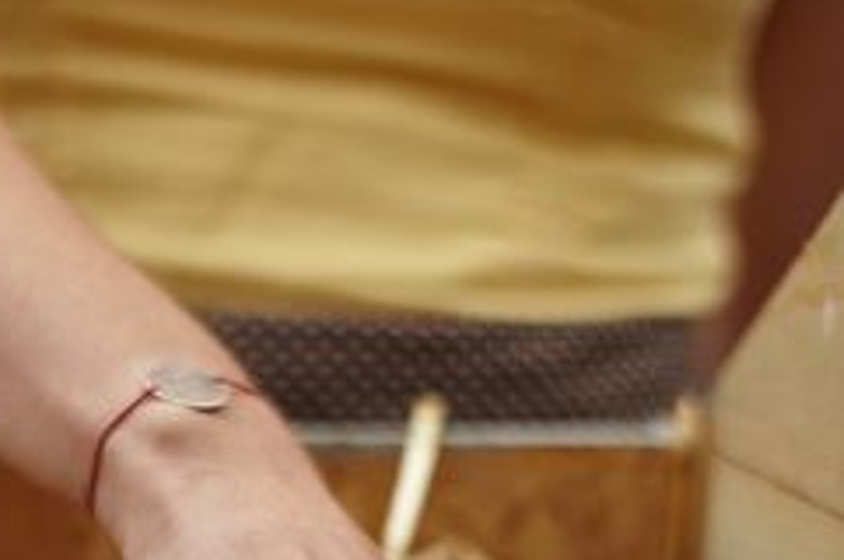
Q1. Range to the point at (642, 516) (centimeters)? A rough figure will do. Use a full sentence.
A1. The distance between the lens and the point at (642, 516) is 116 cm.

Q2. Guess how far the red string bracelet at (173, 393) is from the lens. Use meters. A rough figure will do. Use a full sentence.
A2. In this image, the depth of the red string bracelet at (173, 393) is roughly 0.96 m.

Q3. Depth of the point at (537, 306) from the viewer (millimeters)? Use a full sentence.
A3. The depth of the point at (537, 306) is 1206 mm.

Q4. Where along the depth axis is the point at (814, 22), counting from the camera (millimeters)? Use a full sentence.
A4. Looking through the camera, the point at (814, 22) is about 1350 mm away.

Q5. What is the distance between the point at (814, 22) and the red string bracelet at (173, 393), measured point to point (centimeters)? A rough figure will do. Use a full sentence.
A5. As the crow flies, the point at (814, 22) to the red string bracelet at (173, 393) is 48 cm.

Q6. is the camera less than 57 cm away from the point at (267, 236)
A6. no

